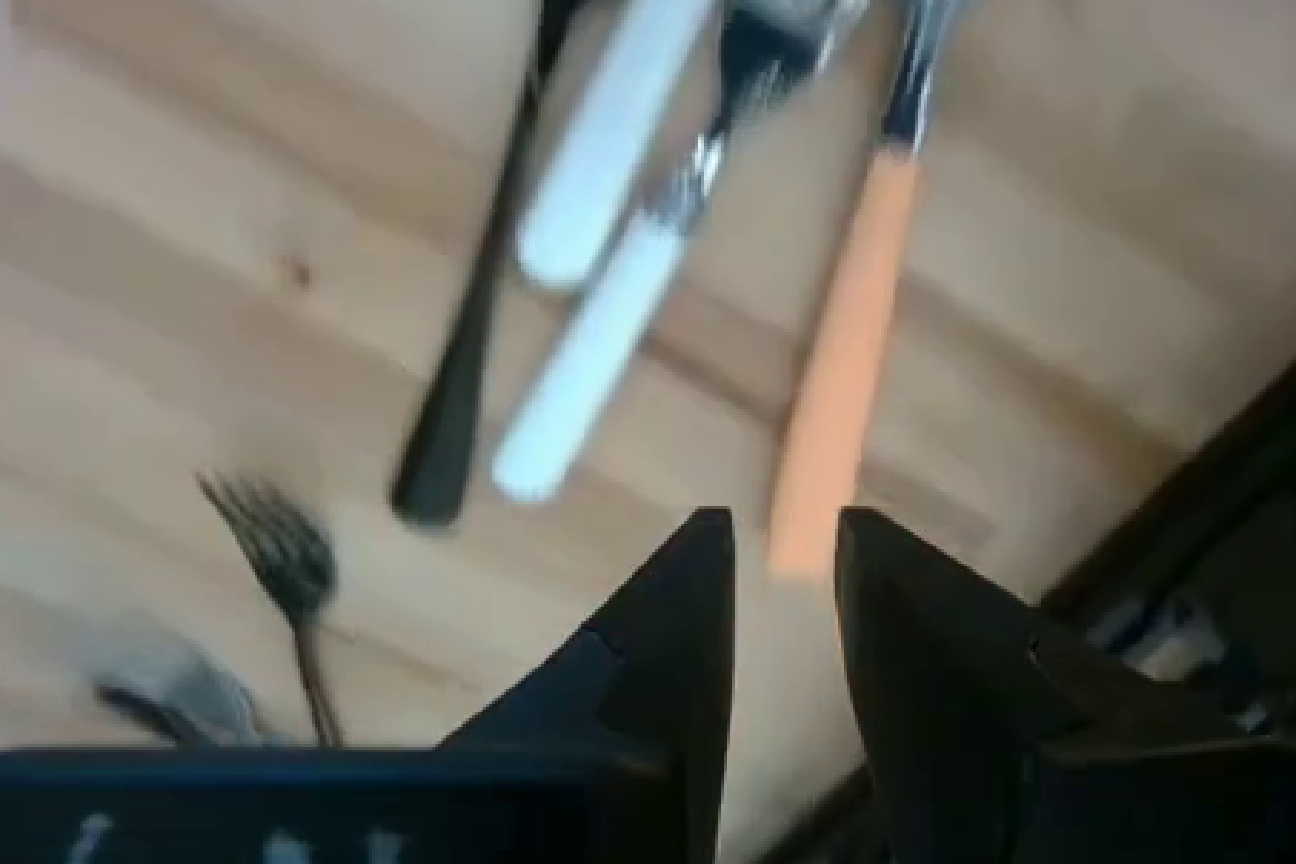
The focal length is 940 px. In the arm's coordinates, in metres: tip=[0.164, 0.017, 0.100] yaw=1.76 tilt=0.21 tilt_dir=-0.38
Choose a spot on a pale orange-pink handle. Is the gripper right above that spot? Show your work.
Pale orange-pink handle: pixel (819, 464)
Going straight down, the gripper lands at: (826, 228)
Gap right in the picture ~ 0.002 m
Gap up in the picture ~ -0.059 m
Picture right, in the arm's axes = (cos(yaw), sin(yaw)) = (cos(1.76), sin(1.76)) = (-0.188, 0.982)
Picture up, in the arm's axes = (-sin(yaw), cos(yaw)) = (-0.982, -0.188)
Move = gap right * picture right + gap up * picture up = 0.002 * (-0.188, 0.982) + (-0.059) * (-0.982, -0.188) = (0.058, 0.013) m
New position = tip + move = (0.164, 0.017) + (0.058, 0.013) = (0.222, 0.030) m
Length of the move = sqrt(0.058**2 + 0.013**2) = 0.059 m
Lined up (within 0.02 m)? 0.059 >= 0.02, so no
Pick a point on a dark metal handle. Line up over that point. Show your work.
Dark metal handle: pixel (439, 456)
Going straight down, the gripper lands at: (826, 228)
Gap right in the picture ~ -0.094 m
Gap up in the picture ~ -0.062 m
Picture right, in the arm's axes = (cos(yaw), sin(yaw)) = (cos(1.76), sin(1.76)) = (-0.188, 0.982)
Picture up, in the arm's axes = (-sin(yaw), cos(yaw)) = (-0.982, -0.188)
Move = gap right * picture right + gap up * picture up = -0.094 * (-0.188, 0.982) + (-0.062) * (-0.982, -0.188) = (0.079, -0.081) m
New position = tip + move = (0.164, 0.017) + (0.079, -0.081) = (0.243, -0.064) m
Length of the move = sqrt(0.079**2 + (-0.081)**2) = 0.113 m
Lined up already (within 0.02 m)? 0.113 >= 0.02, so no
